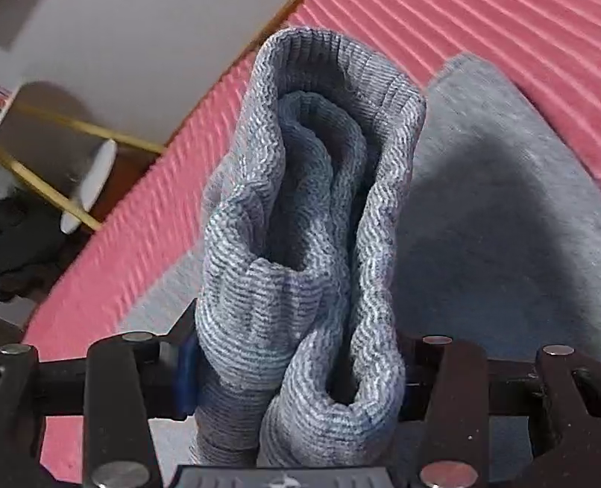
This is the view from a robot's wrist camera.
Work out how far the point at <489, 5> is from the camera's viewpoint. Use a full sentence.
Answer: The point at <489, 5> sits 12.9 in from the camera.
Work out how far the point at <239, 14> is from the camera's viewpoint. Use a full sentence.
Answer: The point at <239, 14> sits 73.3 in from the camera.
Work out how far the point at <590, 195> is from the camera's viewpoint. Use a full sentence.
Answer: The point at <590, 195> sits 8.1 in from the camera.
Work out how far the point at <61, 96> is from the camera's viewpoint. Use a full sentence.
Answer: The point at <61, 96> sits 77.3 in from the camera.
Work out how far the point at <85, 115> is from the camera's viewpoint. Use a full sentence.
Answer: The point at <85, 115> sits 80.0 in from the camera.
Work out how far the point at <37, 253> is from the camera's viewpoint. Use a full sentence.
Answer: The point at <37, 253> sits 76.8 in from the camera.
